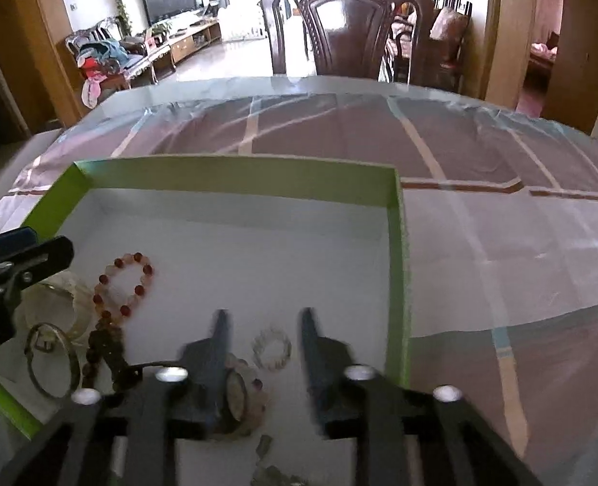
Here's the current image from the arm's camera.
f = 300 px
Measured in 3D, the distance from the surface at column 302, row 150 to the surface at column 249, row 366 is 24 cm.
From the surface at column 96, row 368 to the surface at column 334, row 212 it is 21 cm.
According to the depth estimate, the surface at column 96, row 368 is 16 cm from the camera.
